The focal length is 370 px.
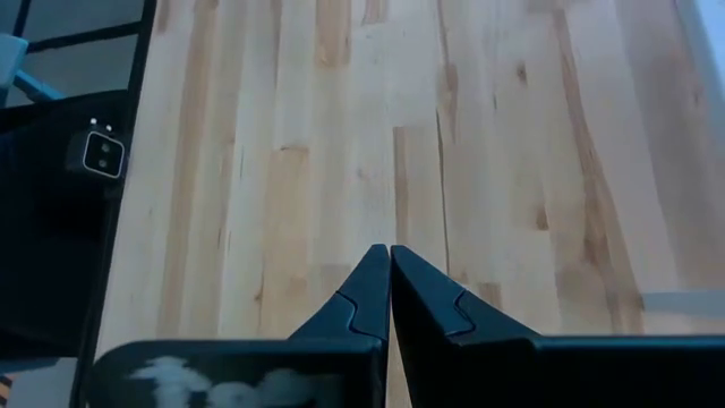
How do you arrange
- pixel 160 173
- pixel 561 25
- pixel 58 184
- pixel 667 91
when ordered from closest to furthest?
pixel 667 91
pixel 561 25
pixel 160 173
pixel 58 184

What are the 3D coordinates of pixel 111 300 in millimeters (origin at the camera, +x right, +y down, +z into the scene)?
(-270, 107, 395)

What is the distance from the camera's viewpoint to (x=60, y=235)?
0.641 m

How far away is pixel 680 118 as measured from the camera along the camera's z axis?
318mm

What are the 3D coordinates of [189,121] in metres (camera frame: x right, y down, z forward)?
(-0.203, -0.095, 0.434)

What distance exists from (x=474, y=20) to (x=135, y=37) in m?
1.838

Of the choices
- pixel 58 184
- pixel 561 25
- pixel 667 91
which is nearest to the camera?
pixel 667 91

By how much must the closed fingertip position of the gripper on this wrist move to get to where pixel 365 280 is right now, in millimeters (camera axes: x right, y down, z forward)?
(-10, -1, -29)

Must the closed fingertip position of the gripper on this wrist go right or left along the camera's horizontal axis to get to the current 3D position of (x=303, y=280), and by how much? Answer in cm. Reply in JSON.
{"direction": "left", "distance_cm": 6.7}

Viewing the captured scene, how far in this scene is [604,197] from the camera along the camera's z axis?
0.317 metres

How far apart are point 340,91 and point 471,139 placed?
150 mm

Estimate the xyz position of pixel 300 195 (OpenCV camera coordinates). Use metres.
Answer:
(-0.062, -0.007, 0.379)

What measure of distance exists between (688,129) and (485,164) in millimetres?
171

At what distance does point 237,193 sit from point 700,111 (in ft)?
1.445

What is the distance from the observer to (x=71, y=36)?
5.922 ft

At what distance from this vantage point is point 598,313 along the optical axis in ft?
0.984

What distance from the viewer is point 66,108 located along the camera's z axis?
0.720m

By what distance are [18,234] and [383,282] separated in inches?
32.99

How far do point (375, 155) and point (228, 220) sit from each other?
0.556 feet

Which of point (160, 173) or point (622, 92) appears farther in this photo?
point (160, 173)

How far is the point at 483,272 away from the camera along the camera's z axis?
323mm

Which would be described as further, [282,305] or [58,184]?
[58,184]

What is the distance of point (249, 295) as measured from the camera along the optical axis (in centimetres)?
36.5

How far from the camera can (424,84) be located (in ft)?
1.245

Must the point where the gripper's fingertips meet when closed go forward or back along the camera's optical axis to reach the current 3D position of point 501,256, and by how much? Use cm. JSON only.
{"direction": "forward", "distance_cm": 21.5}

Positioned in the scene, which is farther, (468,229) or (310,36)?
(310,36)

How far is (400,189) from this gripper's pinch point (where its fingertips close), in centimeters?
25.2
